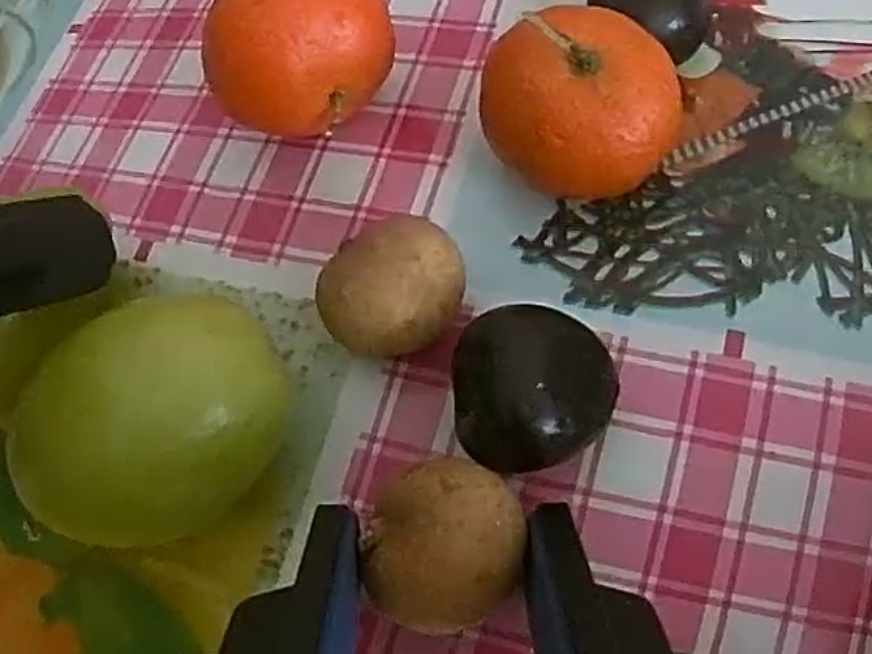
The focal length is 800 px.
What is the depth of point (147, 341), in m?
0.121
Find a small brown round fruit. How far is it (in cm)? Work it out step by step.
Position in the image: (447, 520)
Edge pixels: (423, 633), (466, 461)
Apparent span = √((466 - 423)² + (633 - 461)²) = 177 px
Real span ≈ 2.7 cm
Depth = focal length × real span / apparent span = 800 × 2.7 / 177 = 12.2 cm
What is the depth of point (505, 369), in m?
0.121
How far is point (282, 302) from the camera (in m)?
0.157
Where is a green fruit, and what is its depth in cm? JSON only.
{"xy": [150, 420], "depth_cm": 11.7}
